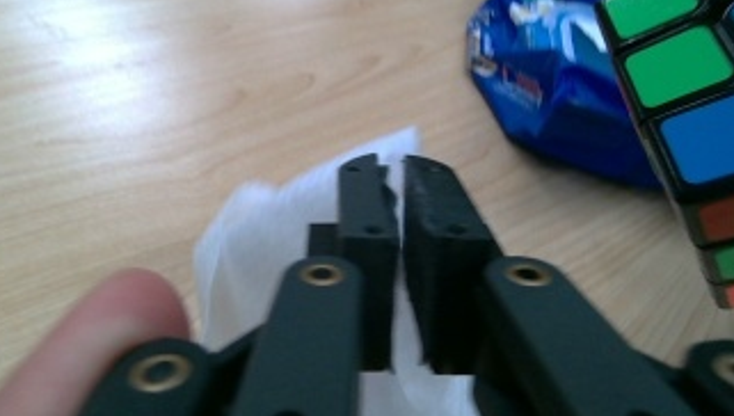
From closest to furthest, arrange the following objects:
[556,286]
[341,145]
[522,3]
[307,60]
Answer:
[556,286]
[341,145]
[307,60]
[522,3]

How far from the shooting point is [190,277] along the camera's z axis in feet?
0.578

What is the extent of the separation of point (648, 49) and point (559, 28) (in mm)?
189

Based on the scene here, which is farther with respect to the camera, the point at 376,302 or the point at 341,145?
the point at 341,145

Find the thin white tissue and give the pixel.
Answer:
(252, 243)

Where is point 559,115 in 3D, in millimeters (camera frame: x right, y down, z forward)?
(89, -43, 233)

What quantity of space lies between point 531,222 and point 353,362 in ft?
0.630

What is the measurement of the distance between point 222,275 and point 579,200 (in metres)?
0.178

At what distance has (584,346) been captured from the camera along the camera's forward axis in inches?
2.32

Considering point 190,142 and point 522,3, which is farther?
point 522,3

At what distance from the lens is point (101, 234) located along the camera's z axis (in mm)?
180

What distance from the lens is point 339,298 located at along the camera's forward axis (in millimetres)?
67

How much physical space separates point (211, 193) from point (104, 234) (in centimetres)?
4.4

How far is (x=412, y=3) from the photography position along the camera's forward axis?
1.195ft

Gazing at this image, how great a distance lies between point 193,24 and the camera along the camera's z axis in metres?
0.287

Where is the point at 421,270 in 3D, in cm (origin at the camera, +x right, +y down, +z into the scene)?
(0.9, 1.0, 8.3)

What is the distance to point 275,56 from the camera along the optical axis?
0.281m

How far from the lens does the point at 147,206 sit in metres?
0.193
